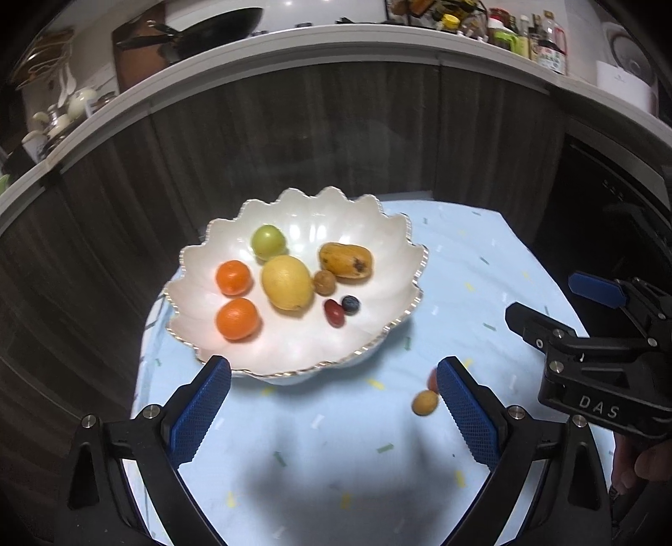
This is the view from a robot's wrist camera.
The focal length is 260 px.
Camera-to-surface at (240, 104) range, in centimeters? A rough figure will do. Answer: Roughly 37 cm
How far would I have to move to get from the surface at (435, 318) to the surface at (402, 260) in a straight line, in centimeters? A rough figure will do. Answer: Roughly 7 cm
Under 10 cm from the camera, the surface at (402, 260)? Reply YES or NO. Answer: NO
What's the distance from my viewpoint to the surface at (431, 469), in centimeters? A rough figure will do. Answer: Roughly 16 cm
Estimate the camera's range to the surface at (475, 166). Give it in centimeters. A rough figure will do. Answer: Roughly 51 cm
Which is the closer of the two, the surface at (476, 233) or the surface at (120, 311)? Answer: The surface at (476, 233)
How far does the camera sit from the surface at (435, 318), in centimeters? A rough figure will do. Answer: Roughly 27 cm
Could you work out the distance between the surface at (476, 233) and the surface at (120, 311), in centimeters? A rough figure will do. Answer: Roughly 98 cm
